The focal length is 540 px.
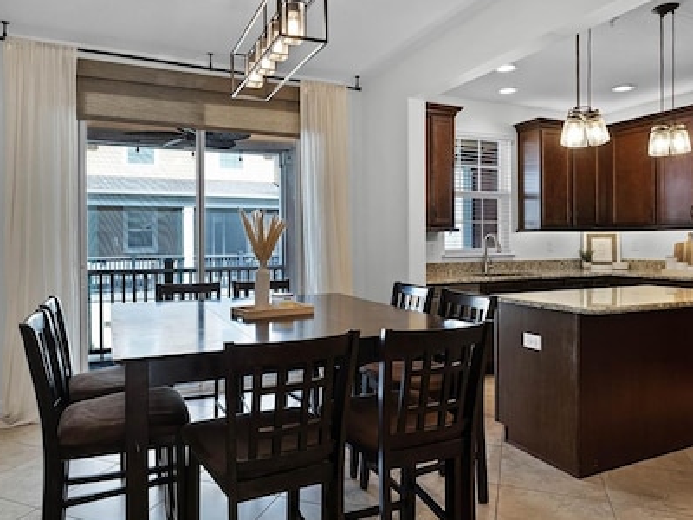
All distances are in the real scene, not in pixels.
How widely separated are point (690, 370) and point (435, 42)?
106 inches

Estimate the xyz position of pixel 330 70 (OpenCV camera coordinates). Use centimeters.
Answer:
(-15, -164, 463)

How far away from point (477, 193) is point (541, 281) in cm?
123

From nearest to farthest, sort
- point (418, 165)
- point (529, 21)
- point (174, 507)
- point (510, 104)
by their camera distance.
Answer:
point (174, 507) → point (529, 21) → point (418, 165) → point (510, 104)

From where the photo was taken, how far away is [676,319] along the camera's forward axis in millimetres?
3185

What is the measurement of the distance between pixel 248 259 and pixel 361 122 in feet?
5.41

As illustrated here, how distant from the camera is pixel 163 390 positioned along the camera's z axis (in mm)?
2330

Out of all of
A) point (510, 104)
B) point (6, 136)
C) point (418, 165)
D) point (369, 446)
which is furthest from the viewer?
point (510, 104)

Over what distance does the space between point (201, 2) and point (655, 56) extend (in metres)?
3.49

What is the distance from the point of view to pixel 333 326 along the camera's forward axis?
7.56 feet

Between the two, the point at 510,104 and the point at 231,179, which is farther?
the point at 510,104

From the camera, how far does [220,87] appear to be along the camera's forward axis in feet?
14.3

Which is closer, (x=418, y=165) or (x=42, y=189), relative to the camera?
(x=42, y=189)

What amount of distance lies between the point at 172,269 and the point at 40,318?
2748 mm

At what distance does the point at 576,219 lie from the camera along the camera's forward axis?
5787 mm

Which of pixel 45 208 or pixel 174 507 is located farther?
pixel 45 208

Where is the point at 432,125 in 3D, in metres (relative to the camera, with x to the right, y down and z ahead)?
(0.78, -1.23, 4.92)

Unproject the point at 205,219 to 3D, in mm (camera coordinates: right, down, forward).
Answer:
(-1200, -349, 4577)

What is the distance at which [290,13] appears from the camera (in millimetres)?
2213

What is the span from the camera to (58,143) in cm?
374

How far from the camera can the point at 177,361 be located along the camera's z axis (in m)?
1.78

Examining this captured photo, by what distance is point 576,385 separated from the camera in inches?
113

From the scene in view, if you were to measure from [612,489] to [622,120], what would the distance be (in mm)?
4556
